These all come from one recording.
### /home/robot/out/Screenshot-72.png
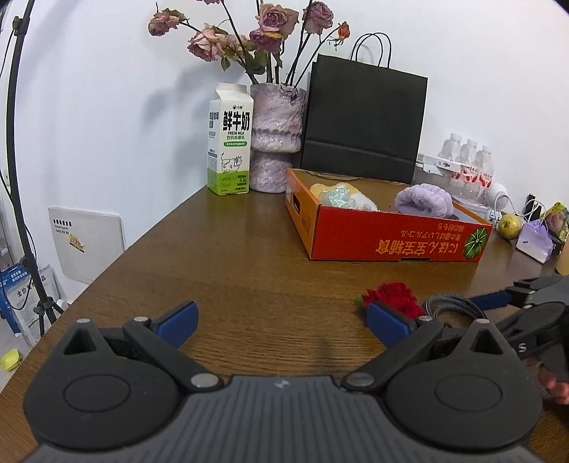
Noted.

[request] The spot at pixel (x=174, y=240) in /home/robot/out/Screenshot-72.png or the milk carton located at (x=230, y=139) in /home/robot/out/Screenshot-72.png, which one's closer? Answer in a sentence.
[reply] For the milk carton located at (x=230, y=139) in /home/robot/out/Screenshot-72.png versus the spot at pixel (x=174, y=240) in /home/robot/out/Screenshot-72.png, closer to the camera is the spot at pixel (x=174, y=240) in /home/robot/out/Screenshot-72.png.
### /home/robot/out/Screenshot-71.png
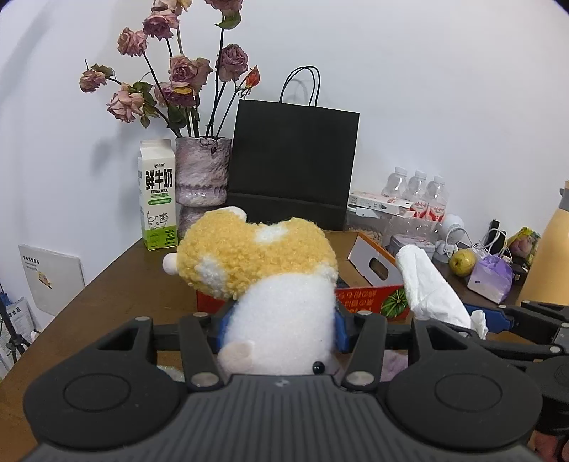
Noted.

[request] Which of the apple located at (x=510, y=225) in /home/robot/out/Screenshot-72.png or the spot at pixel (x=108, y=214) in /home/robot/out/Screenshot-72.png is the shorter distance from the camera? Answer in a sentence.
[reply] Comparing the apple located at (x=510, y=225) in /home/robot/out/Screenshot-72.png with the spot at pixel (x=108, y=214) in /home/robot/out/Screenshot-72.png, the nearer to the camera is the apple located at (x=510, y=225) in /home/robot/out/Screenshot-72.png.
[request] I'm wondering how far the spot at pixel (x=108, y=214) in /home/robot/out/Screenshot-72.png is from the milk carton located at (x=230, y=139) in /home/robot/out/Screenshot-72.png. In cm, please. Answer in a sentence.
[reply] The 3D distance between the milk carton located at (x=230, y=139) in /home/robot/out/Screenshot-72.png and the spot at pixel (x=108, y=214) in /home/robot/out/Screenshot-72.png comes to 56.0cm.
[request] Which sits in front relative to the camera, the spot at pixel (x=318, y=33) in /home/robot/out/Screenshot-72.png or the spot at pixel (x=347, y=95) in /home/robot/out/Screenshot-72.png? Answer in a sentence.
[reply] Looking at the spot at pixel (x=318, y=33) in /home/robot/out/Screenshot-72.png and the spot at pixel (x=347, y=95) in /home/robot/out/Screenshot-72.png, what sits nearer the lens is the spot at pixel (x=318, y=33) in /home/robot/out/Screenshot-72.png.
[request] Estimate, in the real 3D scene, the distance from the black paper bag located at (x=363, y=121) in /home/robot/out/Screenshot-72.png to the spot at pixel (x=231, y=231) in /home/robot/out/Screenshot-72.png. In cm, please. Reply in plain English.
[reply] Straight-line distance, the black paper bag located at (x=363, y=121) in /home/robot/out/Screenshot-72.png to the spot at pixel (x=231, y=231) in /home/robot/out/Screenshot-72.png: 36.1cm.
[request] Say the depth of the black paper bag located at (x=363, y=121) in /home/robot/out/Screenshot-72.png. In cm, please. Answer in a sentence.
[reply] In camera coordinates, the black paper bag located at (x=363, y=121) in /home/robot/out/Screenshot-72.png has a depth of 50.5cm.
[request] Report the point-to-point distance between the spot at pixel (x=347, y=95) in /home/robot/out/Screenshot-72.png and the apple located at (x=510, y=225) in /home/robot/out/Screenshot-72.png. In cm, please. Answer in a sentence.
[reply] Taking depth into account, the spot at pixel (x=347, y=95) in /home/robot/out/Screenshot-72.png and the apple located at (x=510, y=225) in /home/robot/out/Screenshot-72.png are 51.9cm apart.
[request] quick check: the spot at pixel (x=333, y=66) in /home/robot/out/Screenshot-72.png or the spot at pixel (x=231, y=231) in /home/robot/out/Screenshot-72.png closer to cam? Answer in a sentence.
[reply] Checking the spot at pixel (x=333, y=66) in /home/robot/out/Screenshot-72.png against the spot at pixel (x=231, y=231) in /home/robot/out/Screenshot-72.png, the one with less depth is the spot at pixel (x=231, y=231) in /home/robot/out/Screenshot-72.png.
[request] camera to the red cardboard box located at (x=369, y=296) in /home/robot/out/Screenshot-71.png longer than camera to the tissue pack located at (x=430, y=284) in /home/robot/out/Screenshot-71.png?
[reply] yes
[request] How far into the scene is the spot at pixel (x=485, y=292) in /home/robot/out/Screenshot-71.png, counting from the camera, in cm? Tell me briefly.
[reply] The depth of the spot at pixel (x=485, y=292) in /home/robot/out/Screenshot-71.png is 45.6cm.
